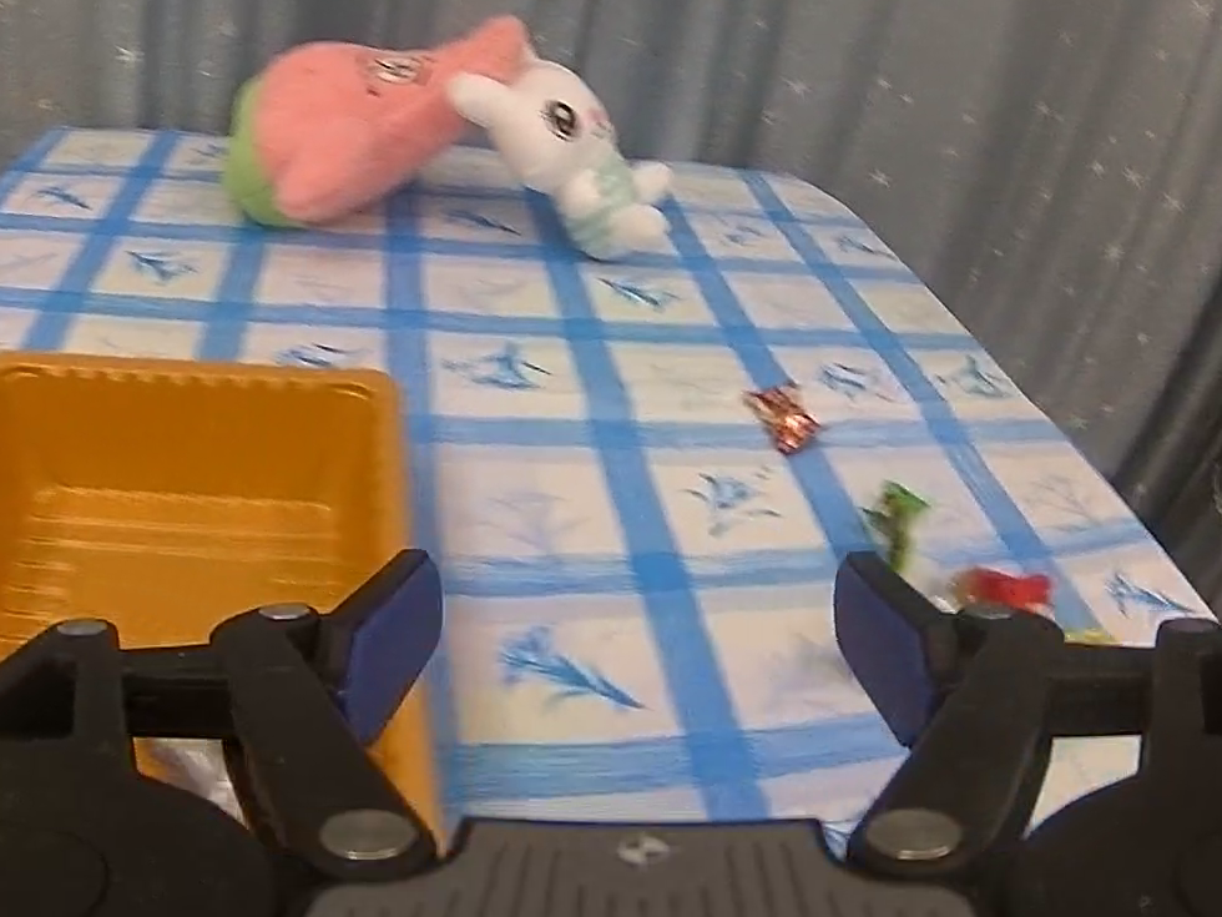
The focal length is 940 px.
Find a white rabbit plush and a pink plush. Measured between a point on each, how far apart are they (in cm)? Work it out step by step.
White rabbit plush: at (551, 129), depth ≈ 64.9 cm
Pink plush: at (337, 124), depth ≈ 62.1 cm
Offset in the image plane ≈ 15.0 cm
Depth offset = 64.9 - 62.1 = 2.8 cm
Distance = √(offset in the image plane² + depth offset²) = √(15.0² + 2.8²) = 15.3 cm
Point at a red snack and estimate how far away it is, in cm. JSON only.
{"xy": [779, 411], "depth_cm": 57.8}
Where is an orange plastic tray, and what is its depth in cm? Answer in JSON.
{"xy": [156, 500], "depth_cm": 41.3}
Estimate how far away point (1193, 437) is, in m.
1.429
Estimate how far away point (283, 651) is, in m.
0.089
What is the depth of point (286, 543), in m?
0.414
